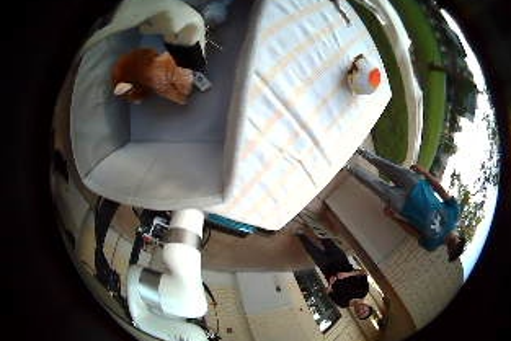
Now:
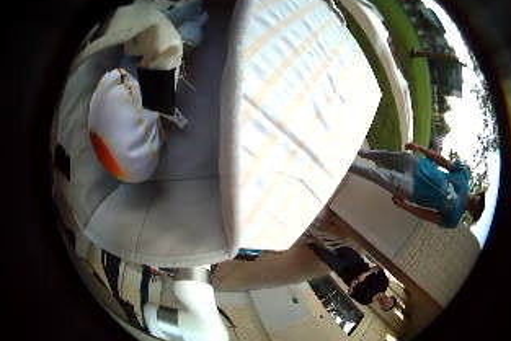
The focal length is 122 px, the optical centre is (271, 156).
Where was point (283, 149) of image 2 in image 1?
[286, 127]
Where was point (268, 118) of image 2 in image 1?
[276, 96]
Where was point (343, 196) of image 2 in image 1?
[339, 194]
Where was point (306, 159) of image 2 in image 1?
[307, 141]
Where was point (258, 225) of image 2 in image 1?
[253, 199]
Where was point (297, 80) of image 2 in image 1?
[308, 66]
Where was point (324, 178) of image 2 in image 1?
[322, 164]
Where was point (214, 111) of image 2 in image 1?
[228, 83]
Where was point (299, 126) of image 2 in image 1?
[304, 108]
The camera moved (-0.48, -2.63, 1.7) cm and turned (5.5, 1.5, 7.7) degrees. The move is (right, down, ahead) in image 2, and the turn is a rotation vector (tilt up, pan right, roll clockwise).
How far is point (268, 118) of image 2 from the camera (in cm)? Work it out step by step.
In image 1: (276, 96)
Lens distortion: small
Without the rotation = (276, 96) rotated by (-5.5, -1.5, -7.7) degrees = (266, 110)
Disparity in y = 110 - 118 = -8 px, too small to triangulate
Estimated depth ≈ 22.1 cm
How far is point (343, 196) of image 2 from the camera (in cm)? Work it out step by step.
In image 1: (339, 194)
Lens distortion: too large to triangulate
Estimated depth ≈ 161.4 cm
